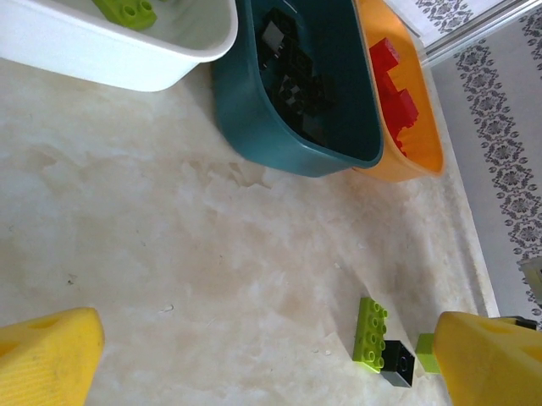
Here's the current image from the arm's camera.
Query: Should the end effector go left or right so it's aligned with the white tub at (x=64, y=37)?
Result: left
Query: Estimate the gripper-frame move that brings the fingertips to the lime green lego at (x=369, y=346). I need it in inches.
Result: 3.8 in to the right / 7.3 in down / 6.1 in forward
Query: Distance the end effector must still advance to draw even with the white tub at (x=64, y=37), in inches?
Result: 4.2 in
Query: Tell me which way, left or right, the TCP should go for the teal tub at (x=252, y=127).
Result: left
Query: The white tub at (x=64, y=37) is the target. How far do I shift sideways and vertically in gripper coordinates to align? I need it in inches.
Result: 3.9 in to the left / 3.0 in up
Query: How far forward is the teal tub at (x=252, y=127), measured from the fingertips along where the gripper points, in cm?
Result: 16.9 cm
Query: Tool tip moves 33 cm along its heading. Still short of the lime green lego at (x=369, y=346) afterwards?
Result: no
